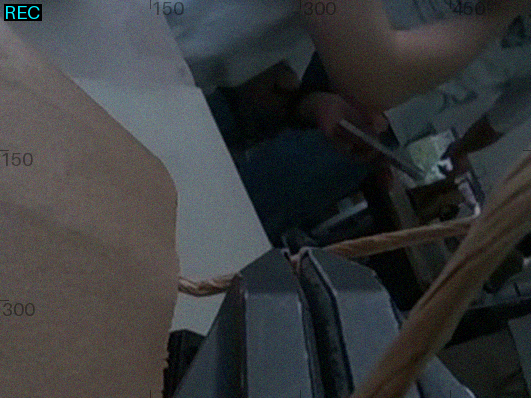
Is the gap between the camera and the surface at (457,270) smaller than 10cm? yes
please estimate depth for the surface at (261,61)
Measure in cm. approximately 93.6cm
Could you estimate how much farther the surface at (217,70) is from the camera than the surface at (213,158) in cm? approximately 27.3cm
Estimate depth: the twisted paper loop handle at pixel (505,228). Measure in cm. approximately 6.3cm
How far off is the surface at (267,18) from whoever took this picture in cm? approximately 88.6cm
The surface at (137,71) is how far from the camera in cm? approximately 55.0cm
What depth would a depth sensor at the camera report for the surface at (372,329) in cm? approximately 7.2cm
